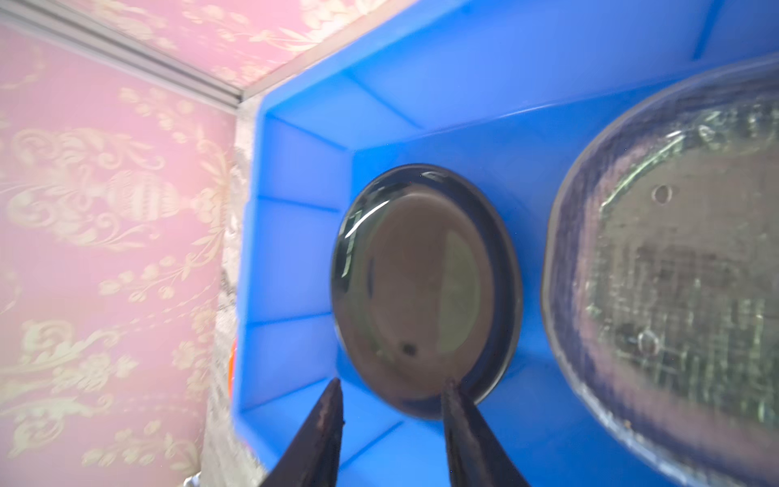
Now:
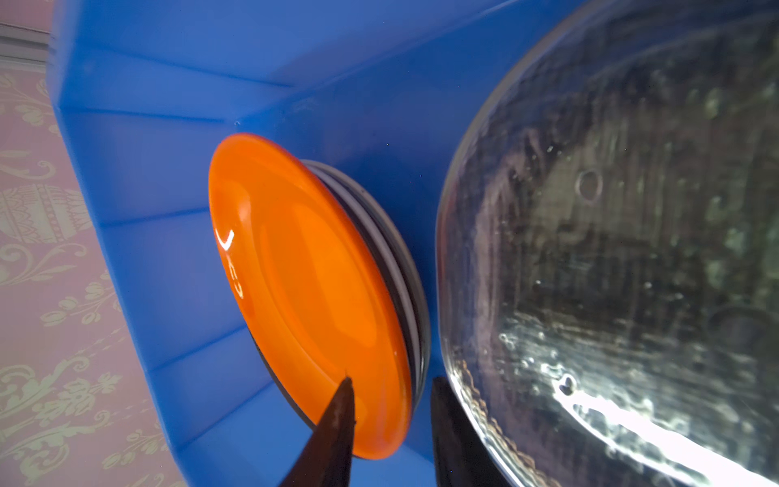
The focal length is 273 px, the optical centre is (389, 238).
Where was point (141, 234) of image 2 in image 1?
[281, 211]
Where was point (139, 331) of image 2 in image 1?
[256, 286]
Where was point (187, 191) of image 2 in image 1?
[315, 190]
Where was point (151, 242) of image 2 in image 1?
[284, 219]
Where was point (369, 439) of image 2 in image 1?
hidden
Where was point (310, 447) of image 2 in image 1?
on the gripper
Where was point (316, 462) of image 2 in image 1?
on the gripper
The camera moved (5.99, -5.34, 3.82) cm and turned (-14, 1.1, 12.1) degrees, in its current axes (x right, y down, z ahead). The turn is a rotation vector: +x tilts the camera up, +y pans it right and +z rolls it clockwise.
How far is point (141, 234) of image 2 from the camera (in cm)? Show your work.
Same point in image 1: (281, 211)
Lens distortion: small
Corrected for the turn = (281, 211) rotated by (14, -1.1, -12.1) degrees = (259, 166)
Disparity in x = 259 - 141 = 118 px
Pixels from centre = 259 - 389 = -130 px
Depth = (focal length · move right - pixels from centre · move ahead) / disparity = (273 · 5.99 - (-130) · 3.82) / 118 = (1635.27 - (-496.6)) / 118 = 2131.87 / 118 = 18.1 cm
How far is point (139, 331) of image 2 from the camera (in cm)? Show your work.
Same point in image 1: (256, 286)
Lens distortion: small
Corrected for the turn = (256, 286) rotated by (14, -1.1, -12.1) degrees = (259, 246)
Disparity in x = 259 - 139 = 120 px
Pixels from centre = 259 - 389 = -130 px
Depth = (focal length · move right - pixels from centre · move ahead) / disparity = (273 · 5.99 - (-130) · 3.82) / 120 = (1635.27 - (-496.6)) / 120 = 2131.87 / 120 = 17.8 cm
